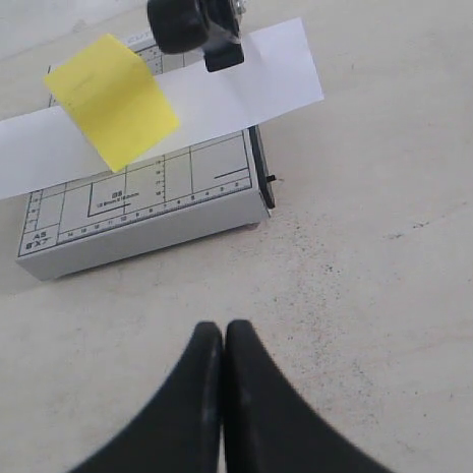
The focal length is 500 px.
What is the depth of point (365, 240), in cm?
31.1
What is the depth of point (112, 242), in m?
0.343
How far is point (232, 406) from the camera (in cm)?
9.2
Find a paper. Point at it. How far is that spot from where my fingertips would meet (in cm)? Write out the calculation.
Where the fingertips would meet: pixel (224, 356), depth ≈ 12.0 cm
Paper: pixel (107, 89), depth ≈ 33.2 cm
Ahead = object depth - fingertip depth = 33.2 - 12.0 = 21.2 cm
Right of the fingertips ≈ -7.8 cm
Down from the fingertips ≈ -12.1 cm
Straight-line distance = sqrt(ahead^2 + right^2 + down^2) = sqrt(21.2^2 + (-7.8)^2 + (-12.1)^2) = 25.6 cm
